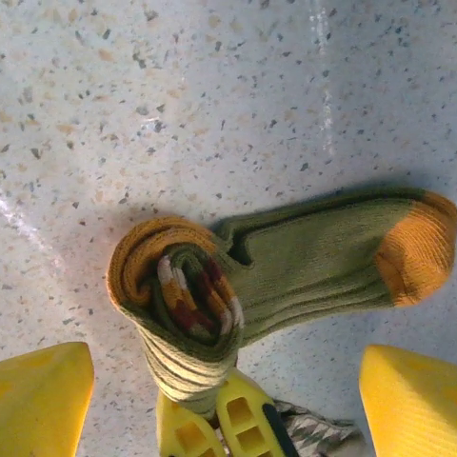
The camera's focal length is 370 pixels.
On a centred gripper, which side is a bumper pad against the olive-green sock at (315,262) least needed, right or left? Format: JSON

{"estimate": "left"}

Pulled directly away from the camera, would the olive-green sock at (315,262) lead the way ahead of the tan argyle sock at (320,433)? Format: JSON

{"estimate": "no"}

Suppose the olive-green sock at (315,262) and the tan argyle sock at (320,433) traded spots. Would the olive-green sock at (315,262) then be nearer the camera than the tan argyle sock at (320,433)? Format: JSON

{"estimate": "no"}

